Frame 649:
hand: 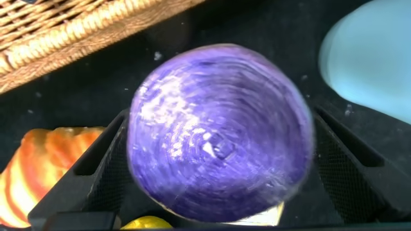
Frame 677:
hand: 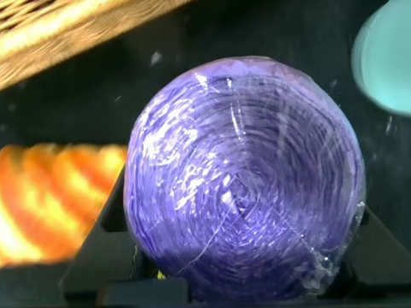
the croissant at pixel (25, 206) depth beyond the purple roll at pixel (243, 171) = 3.3 in
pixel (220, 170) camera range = 2.8 in
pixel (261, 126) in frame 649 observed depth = 2.5 in
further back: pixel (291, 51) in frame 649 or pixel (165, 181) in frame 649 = Pixel (291, 51) in frame 649
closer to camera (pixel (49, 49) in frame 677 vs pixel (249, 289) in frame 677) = Pixel (249, 289) in frame 677
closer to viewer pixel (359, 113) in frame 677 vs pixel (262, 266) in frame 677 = Pixel (262, 266) in frame 677
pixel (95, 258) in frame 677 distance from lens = 2.8 in
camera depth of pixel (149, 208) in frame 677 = 2.9 in
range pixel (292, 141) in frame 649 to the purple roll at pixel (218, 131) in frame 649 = 1.0 in
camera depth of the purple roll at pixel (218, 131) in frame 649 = 2.5 in
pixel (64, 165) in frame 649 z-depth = 5.7 in
